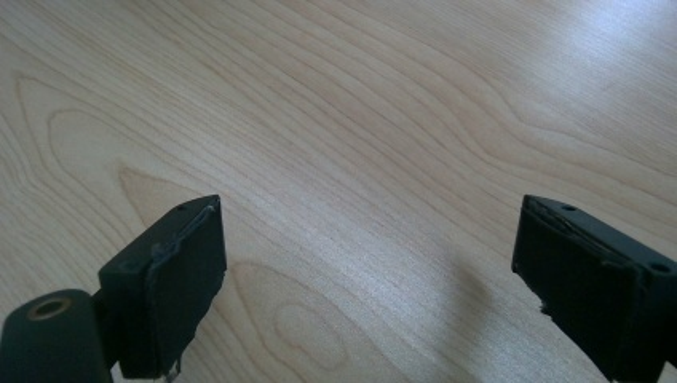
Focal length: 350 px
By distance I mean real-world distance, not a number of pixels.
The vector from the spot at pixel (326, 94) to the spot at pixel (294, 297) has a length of 8.4 cm.
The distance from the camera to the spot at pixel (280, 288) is 10.9 cm.
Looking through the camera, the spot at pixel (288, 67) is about 15.3 cm away.
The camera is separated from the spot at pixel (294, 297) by 10.7 cm.
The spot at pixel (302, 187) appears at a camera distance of 12.6 cm.
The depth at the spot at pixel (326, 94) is 14.7 cm.
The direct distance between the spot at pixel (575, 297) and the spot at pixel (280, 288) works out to 7.7 cm.
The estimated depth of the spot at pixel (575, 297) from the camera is 6.8 cm.
